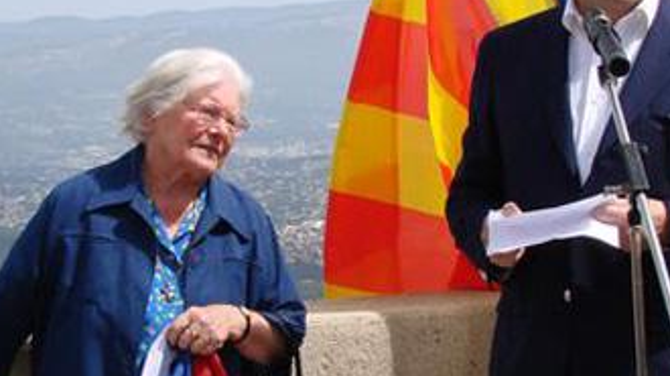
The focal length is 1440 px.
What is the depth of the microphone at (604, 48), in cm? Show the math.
Edge pixels: (593, 10), (620, 78)
Physical size parallel to the image plane ≈ 14.0 cm
Size in pixels = √((620 - 593)² + (78 - 10)²) = 73 px
Depth = focal length × physical size / size in pixels = 1440 × 14.0 / 73 = 276.2 cm
